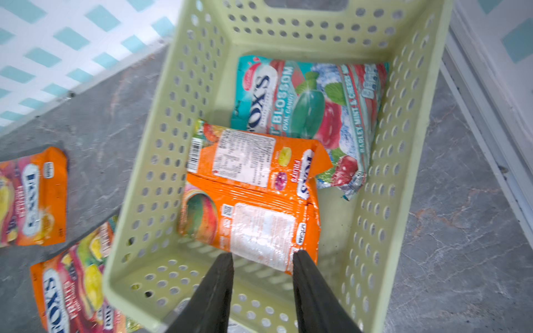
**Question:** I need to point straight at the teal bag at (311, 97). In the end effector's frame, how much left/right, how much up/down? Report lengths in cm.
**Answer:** The sideways and vertical offset from the gripper's axis to the teal bag at (311, 97) is 4.9 cm right and 5.7 cm up.

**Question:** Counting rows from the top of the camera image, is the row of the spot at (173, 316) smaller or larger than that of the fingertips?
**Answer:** The row number is larger for the spot at (173, 316).

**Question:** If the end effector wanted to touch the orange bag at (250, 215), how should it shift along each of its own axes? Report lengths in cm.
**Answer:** Move the gripper 1.4 cm left, 4.4 cm down and 8.6 cm forward.

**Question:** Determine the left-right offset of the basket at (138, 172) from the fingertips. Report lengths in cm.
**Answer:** From here, 11.4 cm left.

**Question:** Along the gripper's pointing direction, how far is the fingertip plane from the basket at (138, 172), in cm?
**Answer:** 8.3 cm along the approach axis.

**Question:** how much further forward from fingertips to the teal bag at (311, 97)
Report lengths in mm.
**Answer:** 138 mm from the fingertips.

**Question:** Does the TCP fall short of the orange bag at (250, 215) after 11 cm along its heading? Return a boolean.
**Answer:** False

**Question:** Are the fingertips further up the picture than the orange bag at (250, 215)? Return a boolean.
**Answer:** False.

